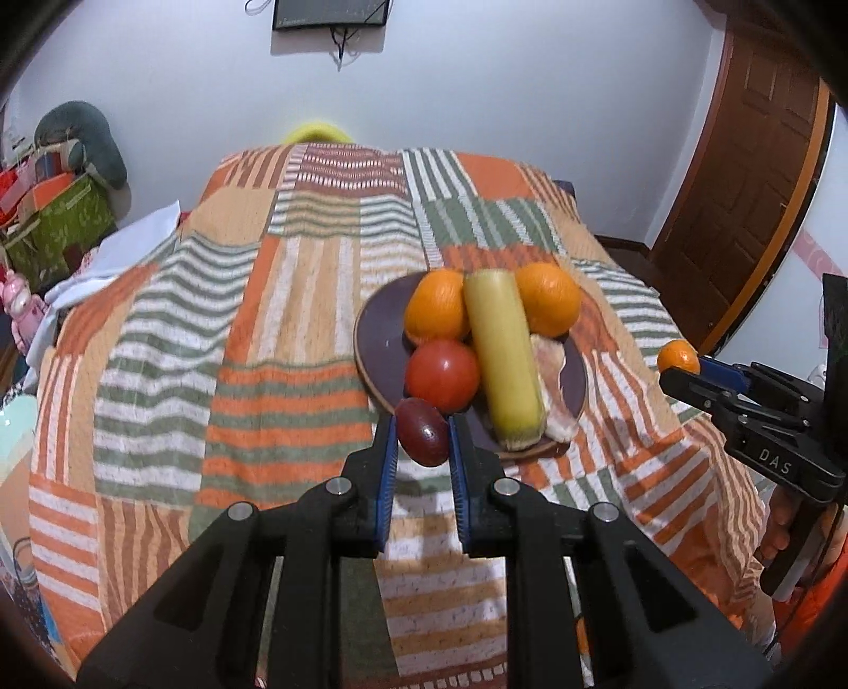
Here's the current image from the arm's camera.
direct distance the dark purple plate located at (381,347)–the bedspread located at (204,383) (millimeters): 136
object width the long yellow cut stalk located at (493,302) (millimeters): 33
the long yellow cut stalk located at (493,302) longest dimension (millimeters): 111
